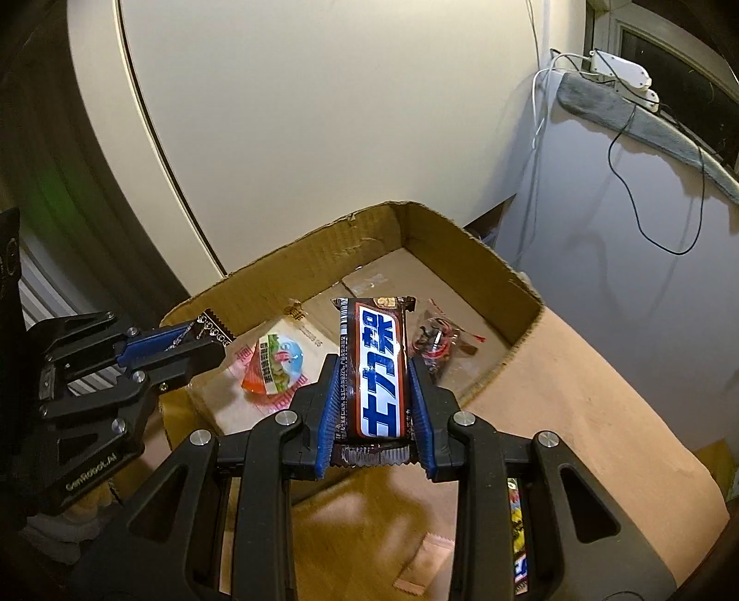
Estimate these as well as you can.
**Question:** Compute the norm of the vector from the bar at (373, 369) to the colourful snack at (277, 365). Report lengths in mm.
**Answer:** 81mm

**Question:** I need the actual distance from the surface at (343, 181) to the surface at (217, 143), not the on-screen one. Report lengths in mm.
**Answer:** 144mm

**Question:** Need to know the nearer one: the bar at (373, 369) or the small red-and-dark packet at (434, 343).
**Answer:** the bar

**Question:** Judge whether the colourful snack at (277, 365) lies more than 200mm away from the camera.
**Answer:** no

